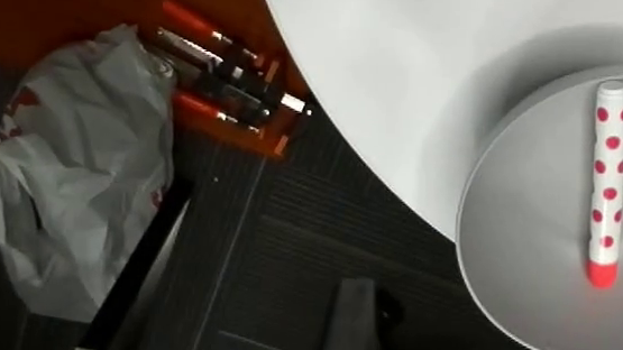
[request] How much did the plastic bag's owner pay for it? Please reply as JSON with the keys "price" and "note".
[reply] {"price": null, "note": "The photo doesn't show what the bag cost, so I can't tell."}
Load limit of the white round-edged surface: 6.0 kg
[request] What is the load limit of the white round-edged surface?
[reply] 6.0 kg
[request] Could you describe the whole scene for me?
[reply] A white, round-edged surface fills the upper right, with a round grey-white dish or bowl on it that has a white stick-like object with pinkish-red dots and a red end. On the left, a crumpled whitish plastic bag with some red markings lies near an orange-red piece with metal and dark mechanical parts. The floor below is dark with thin lines across it.
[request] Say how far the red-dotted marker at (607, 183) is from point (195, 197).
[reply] approx. 0.99 m
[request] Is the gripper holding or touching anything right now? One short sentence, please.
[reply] The gripper doesn't appear to be holding or touching anything.
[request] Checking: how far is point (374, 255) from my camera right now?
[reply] approx. 1.38 m
